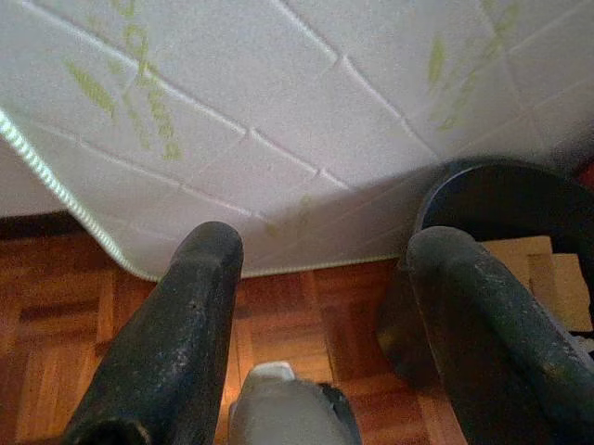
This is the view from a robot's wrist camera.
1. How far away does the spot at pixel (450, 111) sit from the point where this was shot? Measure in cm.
That's 36.6 cm.
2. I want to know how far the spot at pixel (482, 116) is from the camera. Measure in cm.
37.9 cm or so.
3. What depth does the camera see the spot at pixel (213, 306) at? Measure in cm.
About 6.7 cm from the camera.
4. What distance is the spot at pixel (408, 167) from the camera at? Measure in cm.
That's 43.7 cm.
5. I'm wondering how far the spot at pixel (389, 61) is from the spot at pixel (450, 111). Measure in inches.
Roughly 4.0 in in a straight line.
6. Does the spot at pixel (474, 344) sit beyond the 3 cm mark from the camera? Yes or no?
Yes
